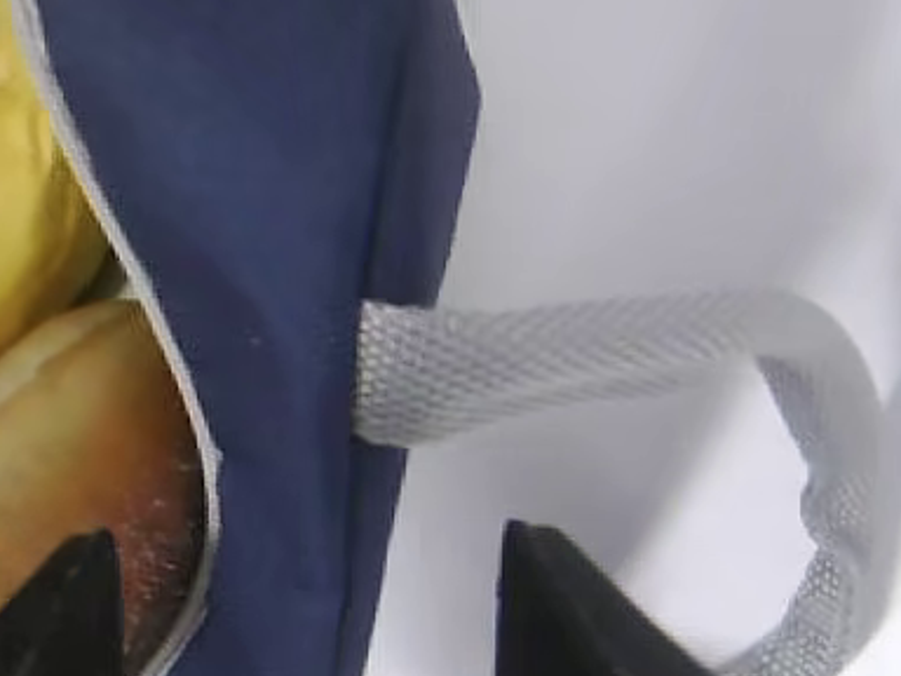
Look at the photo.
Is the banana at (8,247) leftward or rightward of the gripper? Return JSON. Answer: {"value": "left"}
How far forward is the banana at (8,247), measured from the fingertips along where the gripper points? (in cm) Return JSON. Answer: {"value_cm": 12.3}
